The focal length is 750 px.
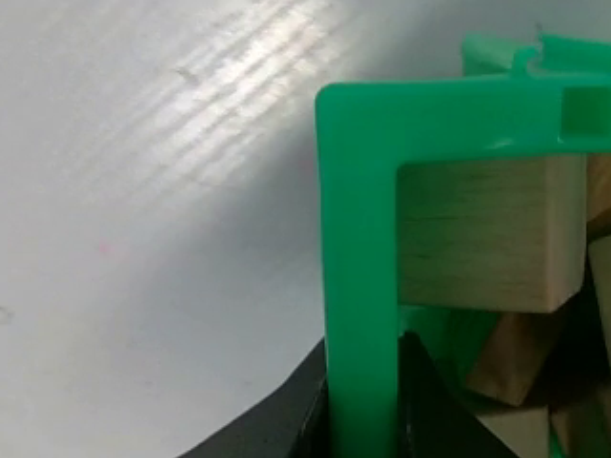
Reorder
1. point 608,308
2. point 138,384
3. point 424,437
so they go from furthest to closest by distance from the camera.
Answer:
point 138,384 > point 608,308 > point 424,437

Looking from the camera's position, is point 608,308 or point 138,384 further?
point 138,384

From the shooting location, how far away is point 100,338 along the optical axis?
0.670 ft

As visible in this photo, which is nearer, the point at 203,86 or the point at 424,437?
the point at 424,437

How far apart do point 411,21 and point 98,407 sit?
13.1 centimetres

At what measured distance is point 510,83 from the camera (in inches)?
3.64

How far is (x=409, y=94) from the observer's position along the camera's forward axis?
94 millimetres

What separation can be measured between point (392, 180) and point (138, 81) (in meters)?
0.104

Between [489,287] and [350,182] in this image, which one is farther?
[489,287]

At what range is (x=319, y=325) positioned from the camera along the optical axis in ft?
0.645

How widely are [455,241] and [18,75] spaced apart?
114 mm

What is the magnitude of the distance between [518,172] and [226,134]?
0.082 meters

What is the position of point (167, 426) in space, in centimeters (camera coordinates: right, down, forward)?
(-3.8, 5.4, 21.0)

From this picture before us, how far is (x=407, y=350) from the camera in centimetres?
12.7

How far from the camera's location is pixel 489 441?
0.287 ft

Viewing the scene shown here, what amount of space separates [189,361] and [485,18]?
116mm

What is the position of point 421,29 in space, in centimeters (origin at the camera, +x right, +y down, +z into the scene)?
(2.7, -4.6, 17.3)

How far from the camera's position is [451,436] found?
0.294 feet

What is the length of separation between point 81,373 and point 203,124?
0.076 metres

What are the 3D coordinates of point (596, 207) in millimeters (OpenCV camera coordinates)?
(62, -5, 153)

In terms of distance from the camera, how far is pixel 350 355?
10.3cm

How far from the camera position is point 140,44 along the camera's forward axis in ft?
0.594

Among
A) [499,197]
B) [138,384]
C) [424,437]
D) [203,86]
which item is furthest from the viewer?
[138,384]
